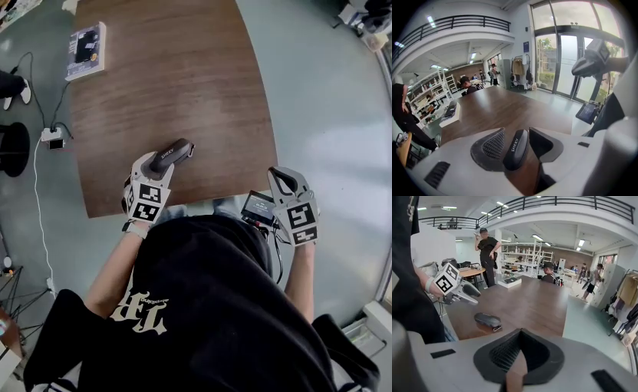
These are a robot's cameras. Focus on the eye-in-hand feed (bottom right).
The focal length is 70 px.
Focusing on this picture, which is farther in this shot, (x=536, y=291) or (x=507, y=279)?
(x=507, y=279)

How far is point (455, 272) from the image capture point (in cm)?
24.0

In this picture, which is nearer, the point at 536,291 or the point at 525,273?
the point at 536,291

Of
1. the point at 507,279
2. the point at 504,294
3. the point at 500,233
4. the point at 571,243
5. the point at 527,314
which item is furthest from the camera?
the point at 571,243

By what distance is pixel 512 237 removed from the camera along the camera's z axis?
5.251 m

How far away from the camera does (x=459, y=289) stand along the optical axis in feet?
0.868

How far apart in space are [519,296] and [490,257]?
1.639 metres

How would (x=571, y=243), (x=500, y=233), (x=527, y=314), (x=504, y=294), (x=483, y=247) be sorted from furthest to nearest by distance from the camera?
(x=571, y=243), (x=500, y=233), (x=483, y=247), (x=504, y=294), (x=527, y=314)

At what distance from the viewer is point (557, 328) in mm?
406

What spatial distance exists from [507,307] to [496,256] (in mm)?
1951

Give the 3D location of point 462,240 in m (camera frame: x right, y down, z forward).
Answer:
(-4.315, -4.276, 4.633)

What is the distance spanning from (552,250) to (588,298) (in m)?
5.412

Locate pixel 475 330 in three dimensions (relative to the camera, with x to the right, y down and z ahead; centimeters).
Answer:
(-23.0, 20.7, 38.4)

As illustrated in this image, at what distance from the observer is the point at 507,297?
68.4cm

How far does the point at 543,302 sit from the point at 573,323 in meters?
1.684

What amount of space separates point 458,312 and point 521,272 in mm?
3224

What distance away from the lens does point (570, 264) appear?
5.444 meters

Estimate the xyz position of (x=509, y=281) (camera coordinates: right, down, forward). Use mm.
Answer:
(-61, -152, 908)

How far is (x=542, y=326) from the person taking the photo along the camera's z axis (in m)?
0.426

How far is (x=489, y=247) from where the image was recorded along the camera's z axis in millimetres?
1727

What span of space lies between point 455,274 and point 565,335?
6.271 feet

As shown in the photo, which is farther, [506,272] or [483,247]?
[506,272]

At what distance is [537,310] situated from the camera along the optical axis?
55.6 cm
